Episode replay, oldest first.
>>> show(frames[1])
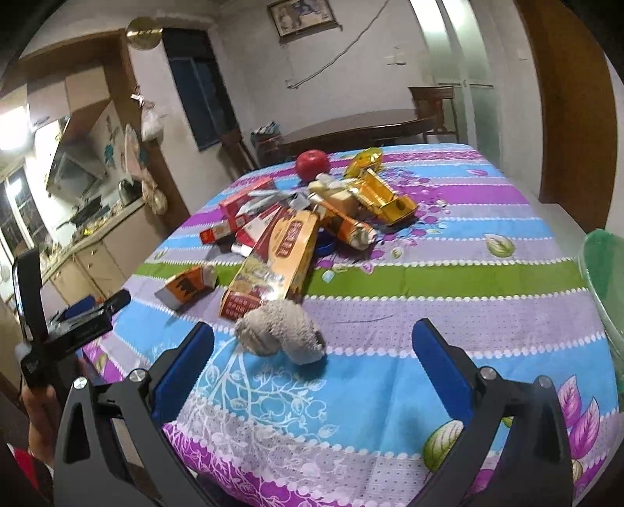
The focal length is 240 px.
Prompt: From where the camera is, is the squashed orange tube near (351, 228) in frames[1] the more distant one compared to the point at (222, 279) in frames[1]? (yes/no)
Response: no

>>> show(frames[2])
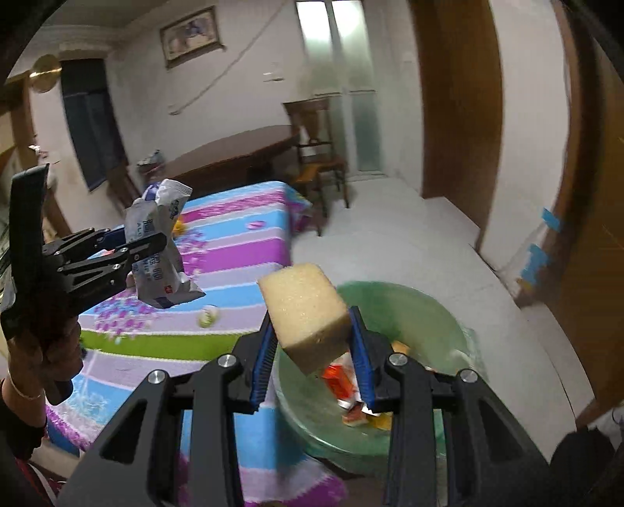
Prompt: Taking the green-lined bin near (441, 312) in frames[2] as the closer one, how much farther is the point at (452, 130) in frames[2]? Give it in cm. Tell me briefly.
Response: Roughly 114 cm.

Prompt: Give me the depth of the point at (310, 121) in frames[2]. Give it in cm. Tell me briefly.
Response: Maybe 182 cm.

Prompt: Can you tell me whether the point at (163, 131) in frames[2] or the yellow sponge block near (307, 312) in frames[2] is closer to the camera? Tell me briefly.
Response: the yellow sponge block near (307, 312) in frames[2]

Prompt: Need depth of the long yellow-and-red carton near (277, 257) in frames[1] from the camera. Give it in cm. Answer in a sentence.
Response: Its depth is about 24 cm.

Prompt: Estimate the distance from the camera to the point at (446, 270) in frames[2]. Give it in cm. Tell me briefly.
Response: Close to 119 cm.

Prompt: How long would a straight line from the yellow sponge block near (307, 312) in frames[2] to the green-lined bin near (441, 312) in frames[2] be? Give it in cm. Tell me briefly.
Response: Approximately 24 cm.

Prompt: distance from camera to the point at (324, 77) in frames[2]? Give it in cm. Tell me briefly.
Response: Somewhere near 174 cm.

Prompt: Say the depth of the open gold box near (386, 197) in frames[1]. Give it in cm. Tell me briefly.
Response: Looks like 30 cm.

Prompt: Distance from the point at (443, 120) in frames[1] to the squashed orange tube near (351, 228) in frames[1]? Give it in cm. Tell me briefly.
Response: Around 205 cm, point to point.

